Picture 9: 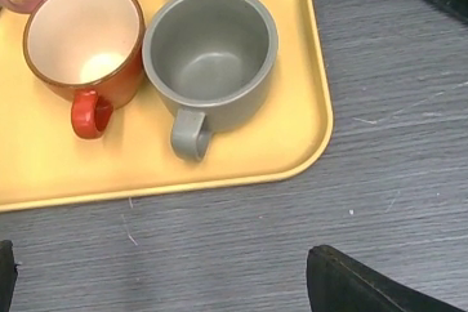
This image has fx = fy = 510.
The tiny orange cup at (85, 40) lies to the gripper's left.
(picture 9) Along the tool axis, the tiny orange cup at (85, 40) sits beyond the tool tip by 17.5 centimeters.
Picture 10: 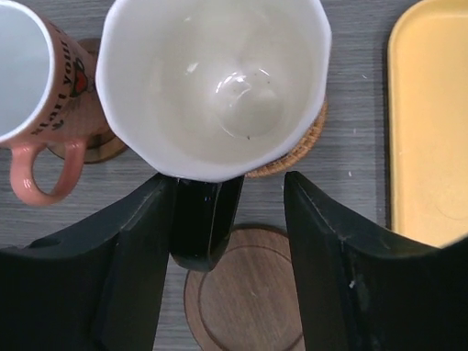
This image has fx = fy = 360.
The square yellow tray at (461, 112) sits 15.8 centimeters from the gripper's fingertips.
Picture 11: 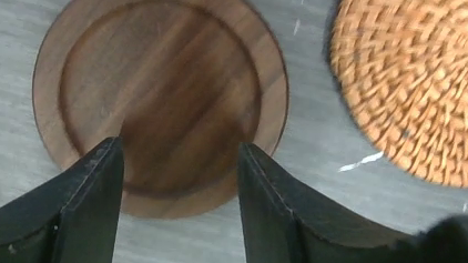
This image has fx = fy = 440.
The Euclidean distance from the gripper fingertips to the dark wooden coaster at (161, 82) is 2.4 centimeters.
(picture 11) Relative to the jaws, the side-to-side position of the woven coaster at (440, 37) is 8.8 centimeters right.
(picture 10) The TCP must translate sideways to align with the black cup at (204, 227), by 0.9 centimeters left.
